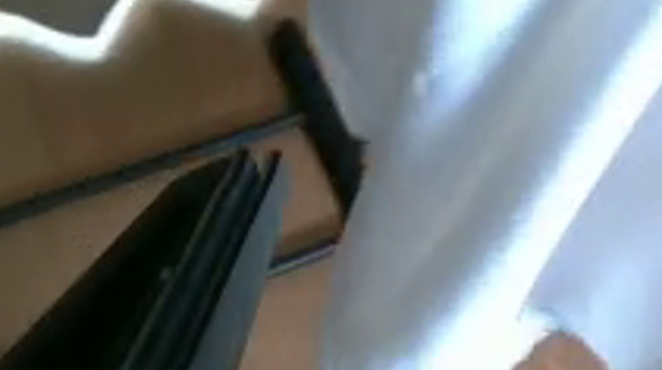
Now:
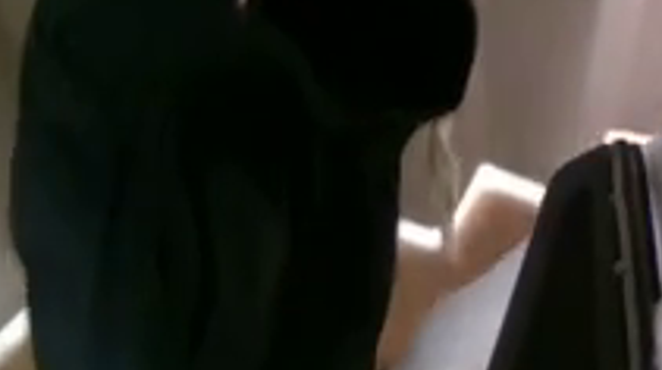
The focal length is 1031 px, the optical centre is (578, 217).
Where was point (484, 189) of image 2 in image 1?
out of view
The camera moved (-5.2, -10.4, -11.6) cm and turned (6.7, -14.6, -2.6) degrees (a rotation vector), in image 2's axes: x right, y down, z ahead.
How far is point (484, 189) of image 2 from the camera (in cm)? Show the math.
Same point in image 1: out of view, so can't triangulate
Depth ~ 152.0 cm
